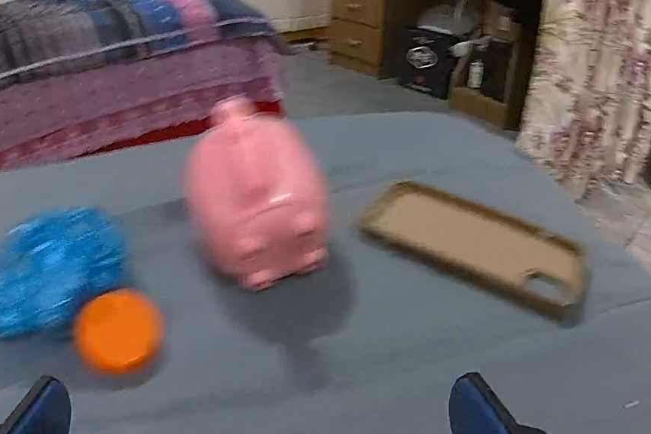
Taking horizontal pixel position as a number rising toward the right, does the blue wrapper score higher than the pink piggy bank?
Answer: No.
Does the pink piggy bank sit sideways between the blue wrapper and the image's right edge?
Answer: Yes.
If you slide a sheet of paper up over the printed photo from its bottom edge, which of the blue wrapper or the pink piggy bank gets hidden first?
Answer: The blue wrapper.
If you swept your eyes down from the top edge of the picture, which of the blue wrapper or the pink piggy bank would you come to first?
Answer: The pink piggy bank.
